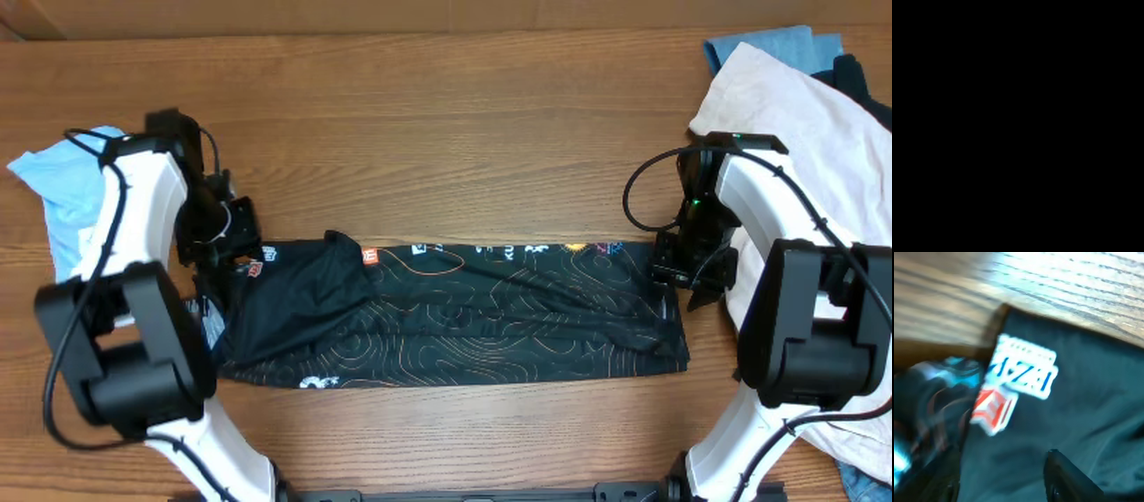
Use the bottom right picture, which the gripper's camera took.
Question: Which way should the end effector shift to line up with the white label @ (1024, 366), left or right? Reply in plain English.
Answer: Right!

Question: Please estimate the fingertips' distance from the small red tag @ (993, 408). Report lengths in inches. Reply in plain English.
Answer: About 1.6 inches straight-line.

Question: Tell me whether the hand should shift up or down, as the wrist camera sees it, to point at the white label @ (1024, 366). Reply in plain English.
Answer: Up.

